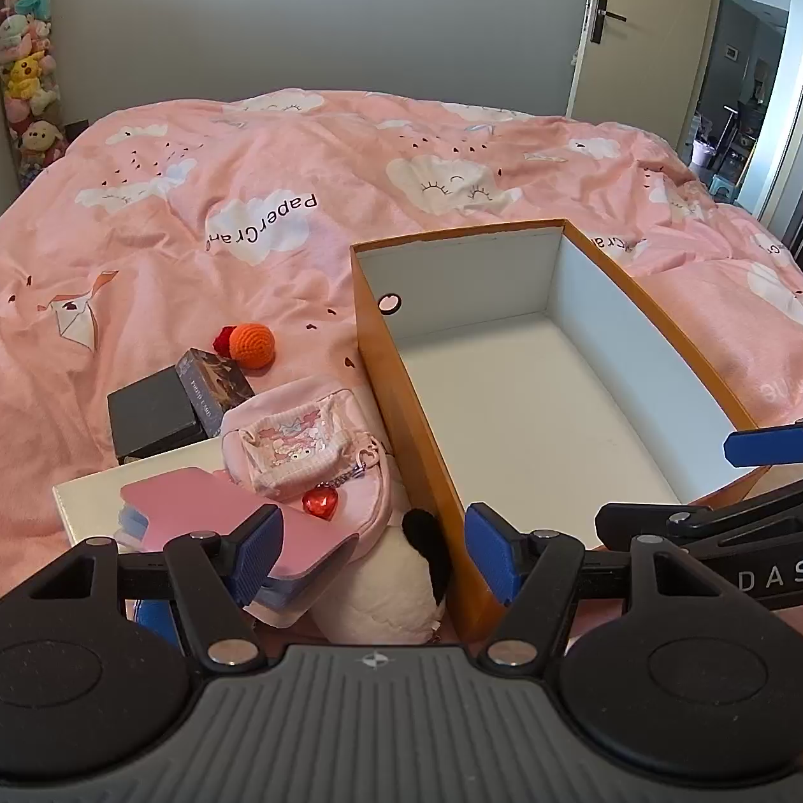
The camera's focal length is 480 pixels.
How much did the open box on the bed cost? I can't tell its price from the photo.
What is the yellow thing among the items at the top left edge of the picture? A Pikachu plush toy
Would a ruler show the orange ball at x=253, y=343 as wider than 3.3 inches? No
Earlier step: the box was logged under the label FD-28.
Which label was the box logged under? FD-28
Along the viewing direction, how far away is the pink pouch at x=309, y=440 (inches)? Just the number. 10.4
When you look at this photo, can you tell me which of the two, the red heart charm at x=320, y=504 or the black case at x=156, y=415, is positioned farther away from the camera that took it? black case
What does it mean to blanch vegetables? Boil them briefly, then cool them in ice water
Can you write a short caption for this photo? A gripper reaches toward an open box and a small pile of belongings on a bed.
